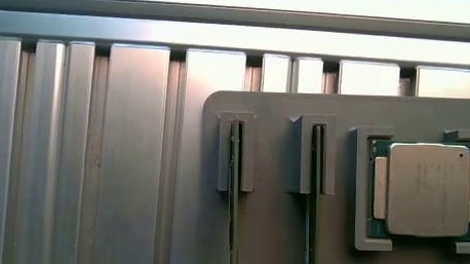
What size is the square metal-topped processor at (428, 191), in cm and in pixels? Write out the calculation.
Real size ≈ 4.2 cm
Edge pixels: (427, 237), (430, 144)
Apparent size = sqrt((430 - 427)^2 + (237 - 144)^2) = 93 px
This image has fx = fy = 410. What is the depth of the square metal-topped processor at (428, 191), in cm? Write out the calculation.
Depth = focal length * real size / apparent size = 410 * 4.2 / 93 = 18.5 cm
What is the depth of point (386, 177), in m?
0.187
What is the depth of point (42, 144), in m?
0.211
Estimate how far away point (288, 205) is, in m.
0.200
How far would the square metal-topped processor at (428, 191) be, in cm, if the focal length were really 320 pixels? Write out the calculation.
Depth = focal length * real size / apparent size = 320 * 4.2 / 93 = 14.5 cm
